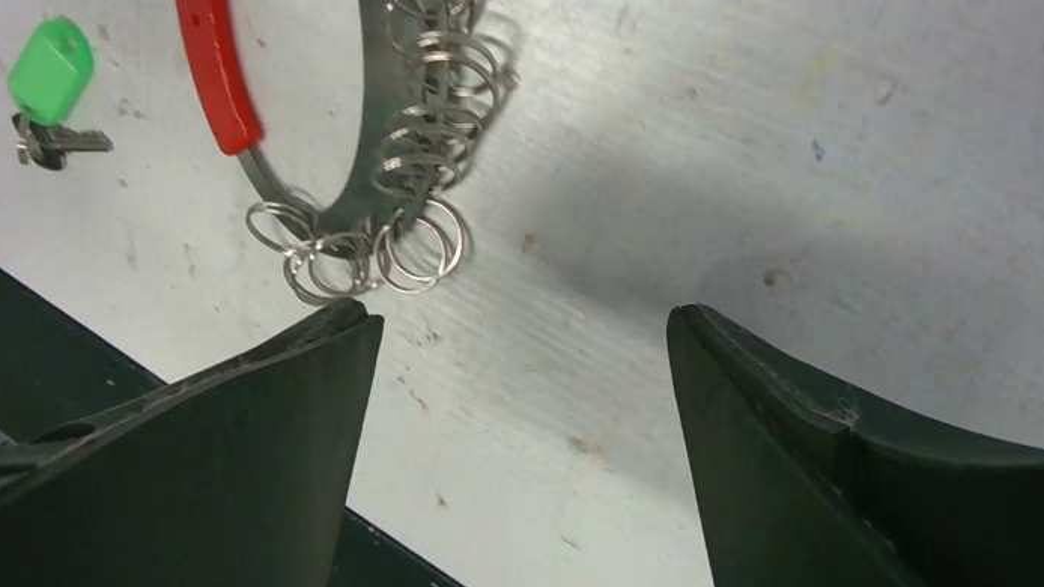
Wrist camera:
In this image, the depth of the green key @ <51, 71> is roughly 9.0 inches.
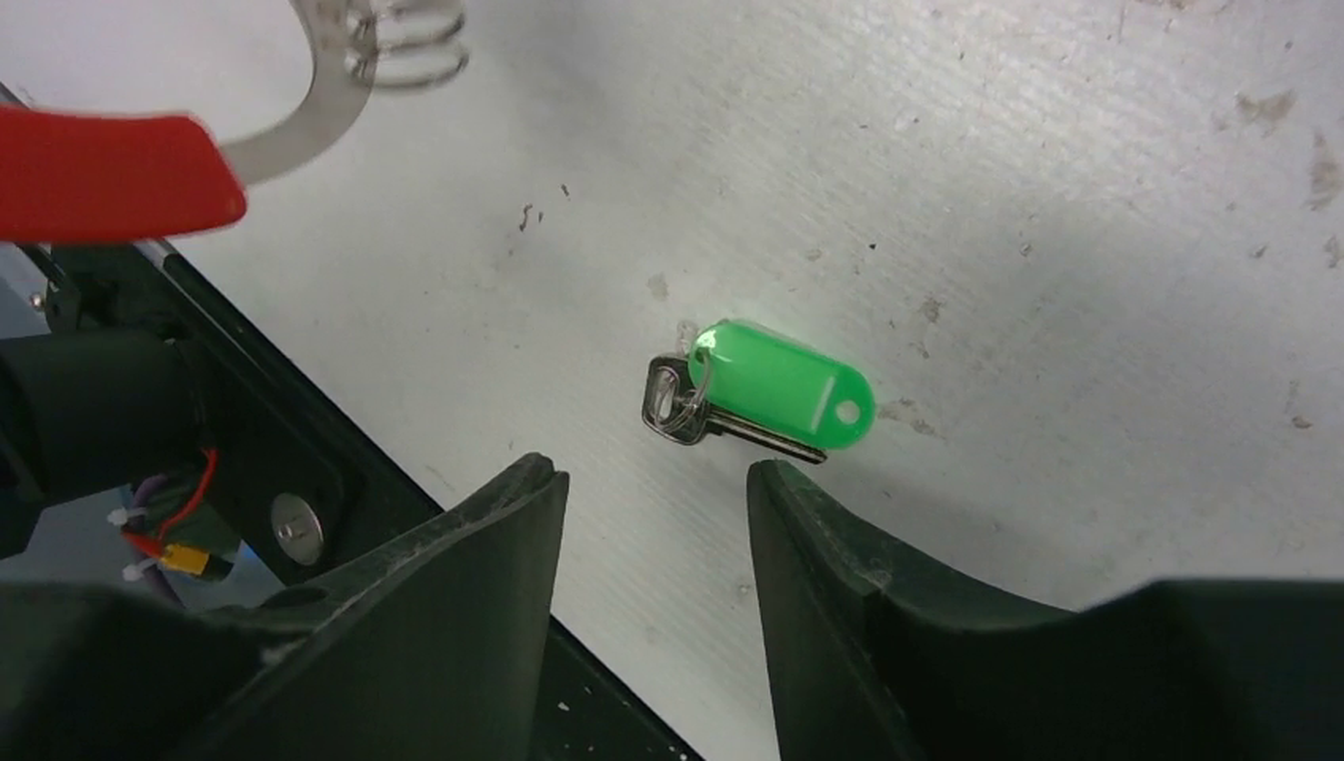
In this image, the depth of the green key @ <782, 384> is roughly 6.9 inches.
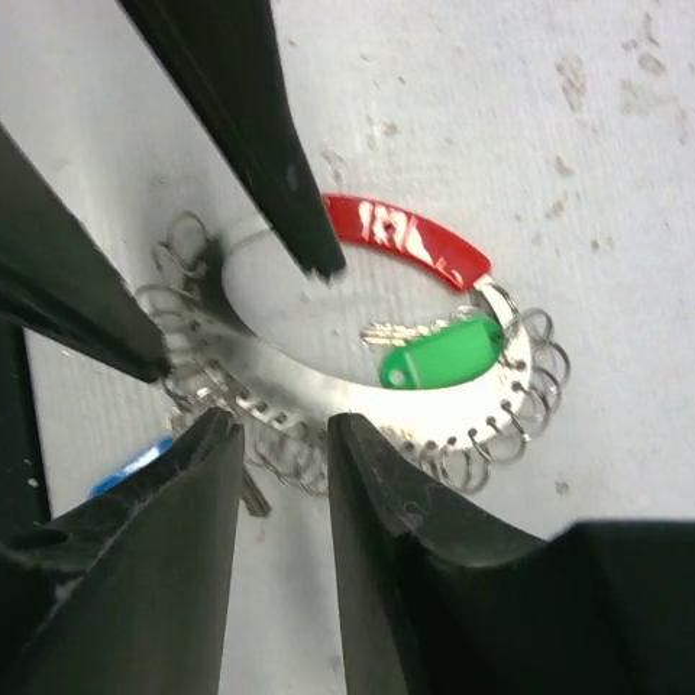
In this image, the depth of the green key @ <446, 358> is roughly 9.4 inches.
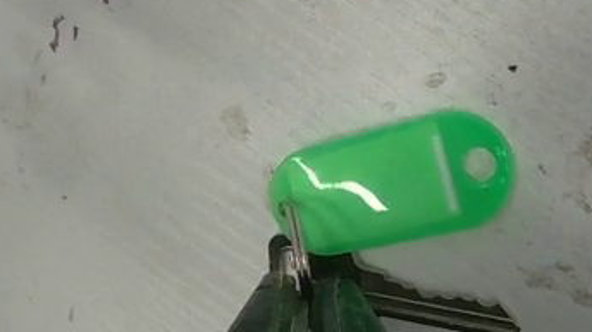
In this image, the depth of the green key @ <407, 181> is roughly 5.6 inches.
